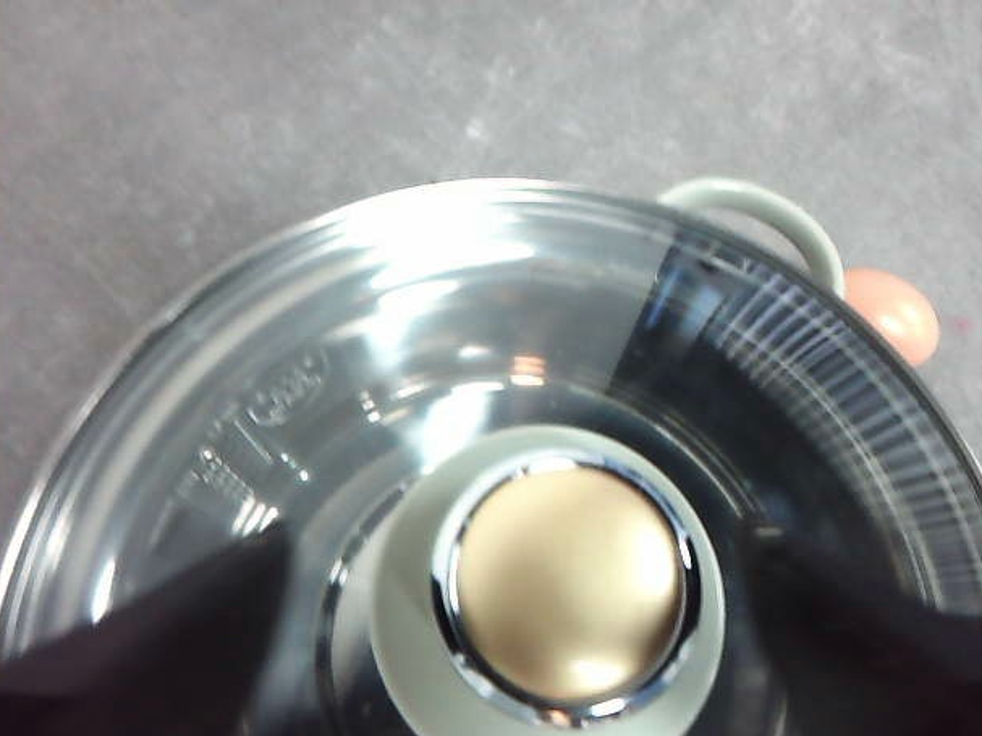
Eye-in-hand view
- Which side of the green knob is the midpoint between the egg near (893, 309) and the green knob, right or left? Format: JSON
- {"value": "right"}
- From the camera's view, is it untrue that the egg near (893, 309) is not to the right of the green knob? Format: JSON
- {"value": "yes"}
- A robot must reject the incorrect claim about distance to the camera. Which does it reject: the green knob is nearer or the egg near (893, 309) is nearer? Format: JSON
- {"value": "the egg is nearer"}
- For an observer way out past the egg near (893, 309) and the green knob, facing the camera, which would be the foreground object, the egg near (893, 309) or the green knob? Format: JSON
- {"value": "the egg"}
